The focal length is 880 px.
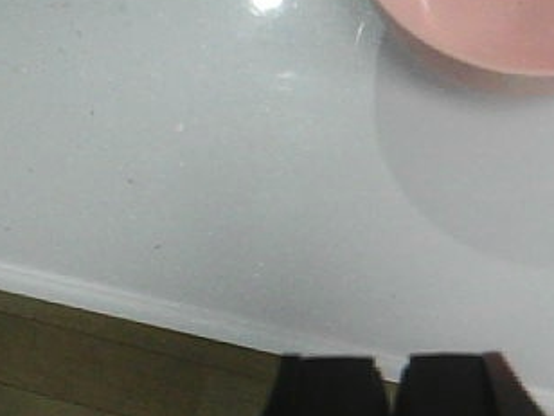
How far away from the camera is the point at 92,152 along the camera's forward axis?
0.36 metres

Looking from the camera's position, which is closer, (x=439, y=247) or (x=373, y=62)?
(x=439, y=247)

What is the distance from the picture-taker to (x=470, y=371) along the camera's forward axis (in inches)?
4.07

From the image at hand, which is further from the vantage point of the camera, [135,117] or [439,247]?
[135,117]

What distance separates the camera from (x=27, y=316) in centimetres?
113.7

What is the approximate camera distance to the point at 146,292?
1.092ft

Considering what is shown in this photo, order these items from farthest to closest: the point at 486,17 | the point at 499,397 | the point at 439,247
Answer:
1. the point at 486,17
2. the point at 439,247
3. the point at 499,397

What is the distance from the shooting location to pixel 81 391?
3.642 feet

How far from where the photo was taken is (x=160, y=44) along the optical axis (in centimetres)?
37.2

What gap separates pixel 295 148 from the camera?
0.35 meters

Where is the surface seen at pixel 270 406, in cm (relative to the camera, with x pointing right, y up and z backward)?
(-0.1, -2.2, -9.8)

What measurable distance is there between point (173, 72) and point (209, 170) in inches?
1.83

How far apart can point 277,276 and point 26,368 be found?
0.87 m

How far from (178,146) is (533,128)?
14.0 cm

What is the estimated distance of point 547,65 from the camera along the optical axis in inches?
13.14

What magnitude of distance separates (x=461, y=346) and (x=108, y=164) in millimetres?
152

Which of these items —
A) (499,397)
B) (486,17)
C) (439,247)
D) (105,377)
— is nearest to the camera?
(499,397)

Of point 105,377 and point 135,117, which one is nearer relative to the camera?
point 135,117

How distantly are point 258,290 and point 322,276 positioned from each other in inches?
0.96

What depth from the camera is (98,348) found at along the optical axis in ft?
3.69

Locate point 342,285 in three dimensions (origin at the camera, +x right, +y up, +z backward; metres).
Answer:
(0.024, -0.029, -0.328)

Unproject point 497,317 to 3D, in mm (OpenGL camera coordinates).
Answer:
(80, -40, -318)

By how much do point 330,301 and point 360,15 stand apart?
124 millimetres
